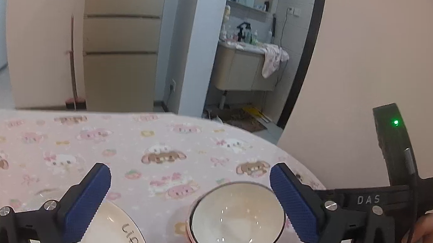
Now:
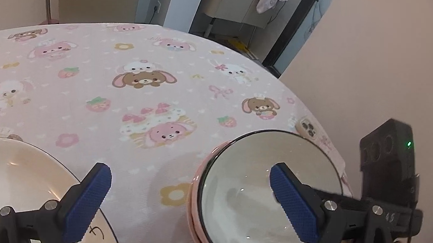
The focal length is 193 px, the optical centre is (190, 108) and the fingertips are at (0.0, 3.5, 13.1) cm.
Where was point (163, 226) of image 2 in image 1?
out of view
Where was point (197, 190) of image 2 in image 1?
[191, 216]
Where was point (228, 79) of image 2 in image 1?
[226, 151]
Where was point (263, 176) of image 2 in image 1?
[243, 210]
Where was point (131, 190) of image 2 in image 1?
[156, 225]
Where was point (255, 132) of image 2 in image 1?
[235, 183]
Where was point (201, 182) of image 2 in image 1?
[193, 212]
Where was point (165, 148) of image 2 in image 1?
[178, 200]
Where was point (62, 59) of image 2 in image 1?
[103, 142]
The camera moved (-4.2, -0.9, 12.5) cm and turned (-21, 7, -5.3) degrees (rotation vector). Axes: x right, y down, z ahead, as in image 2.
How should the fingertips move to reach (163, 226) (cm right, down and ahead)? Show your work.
Same point in image 1: out of view, so can't triangulate
Depth: about 15.8 cm
Right of the camera: about -2.6 cm
Down from the camera: about 11.2 cm
Offset = (right, down, depth) - fingertips = (-2.6, 11.2, 15.8) - (0.0, 3.5, 13.1) = (-2.6, 7.7, 2.7) cm
Would the fingertips close on that exact spot? no
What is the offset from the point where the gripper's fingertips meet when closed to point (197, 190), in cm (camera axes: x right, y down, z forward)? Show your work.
Same point in image 1: (191, 216)
Lens distortion: too large to triangulate
Depth: about 12.4 cm
Right of the camera: about 0.5 cm
Down from the camera: about 5.6 cm
Offset = (right, down, depth) - fingertips = (0.5, 5.6, 12.4) - (0.0, 3.5, 13.1) = (0.5, 2.1, -0.7) cm
Would the fingertips close on that exact spot? no
